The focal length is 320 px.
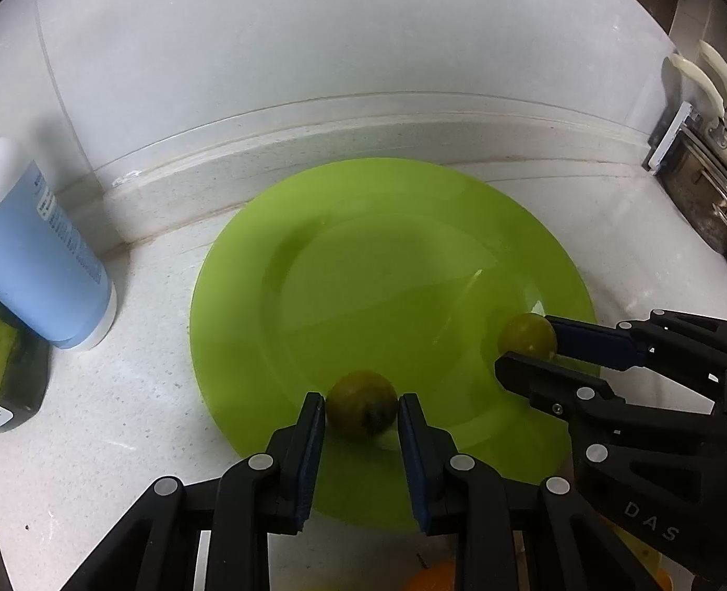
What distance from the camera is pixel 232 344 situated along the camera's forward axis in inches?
5.31

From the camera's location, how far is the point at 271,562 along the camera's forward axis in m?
0.097

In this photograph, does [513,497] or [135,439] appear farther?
[135,439]

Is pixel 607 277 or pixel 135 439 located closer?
pixel 135 439

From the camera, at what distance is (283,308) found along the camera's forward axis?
158mm

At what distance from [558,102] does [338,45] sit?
23.9cm

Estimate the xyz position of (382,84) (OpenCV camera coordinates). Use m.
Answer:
(0.014, -0.149, 0.190)

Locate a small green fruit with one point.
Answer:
[362,403]

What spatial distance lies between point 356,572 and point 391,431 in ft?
0.220

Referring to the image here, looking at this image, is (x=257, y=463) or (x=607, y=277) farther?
(x=607, y=277)

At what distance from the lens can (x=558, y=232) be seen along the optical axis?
0.727 feet

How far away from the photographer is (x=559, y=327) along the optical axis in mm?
134

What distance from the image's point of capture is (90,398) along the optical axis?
0.414ft

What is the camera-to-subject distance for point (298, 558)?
99 millimetres

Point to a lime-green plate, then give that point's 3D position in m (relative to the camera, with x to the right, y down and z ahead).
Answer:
(391, 259), at (0.016, -0.020, 0.182)

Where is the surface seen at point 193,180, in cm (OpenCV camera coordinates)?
(-10.9, -7.7, 17.8)

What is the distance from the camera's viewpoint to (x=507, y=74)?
0.206 meters

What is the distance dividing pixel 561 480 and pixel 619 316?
0.613ft

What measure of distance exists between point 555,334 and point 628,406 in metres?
0.063
